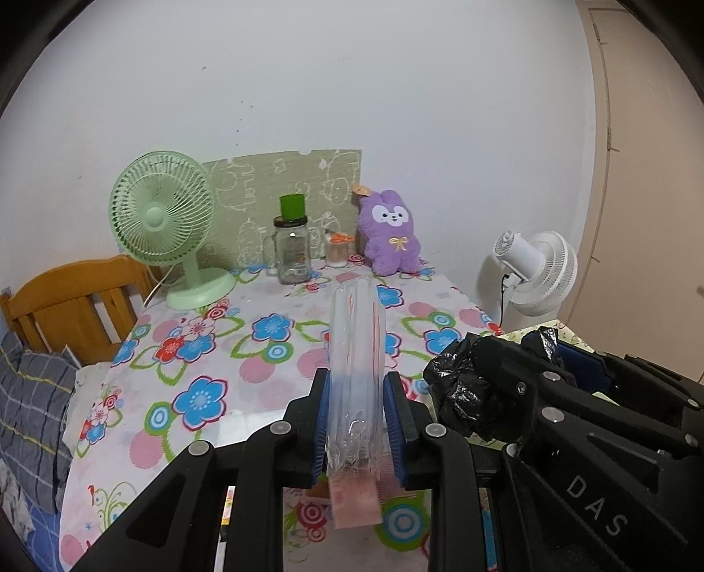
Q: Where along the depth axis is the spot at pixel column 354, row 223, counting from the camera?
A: about 0.698 metres
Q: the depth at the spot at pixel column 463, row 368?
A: about 0.152 metres
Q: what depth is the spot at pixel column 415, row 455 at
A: about 0.073 metres
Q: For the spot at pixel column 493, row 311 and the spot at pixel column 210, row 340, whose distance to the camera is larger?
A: the spot at pixel column 493, row 311
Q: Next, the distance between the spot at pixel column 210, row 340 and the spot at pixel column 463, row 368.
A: about 0.408 metres
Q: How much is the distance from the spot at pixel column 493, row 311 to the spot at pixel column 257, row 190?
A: about 0.967 metres
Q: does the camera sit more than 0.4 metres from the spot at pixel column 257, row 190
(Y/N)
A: Y
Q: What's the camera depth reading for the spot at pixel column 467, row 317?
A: about 0.477 metres
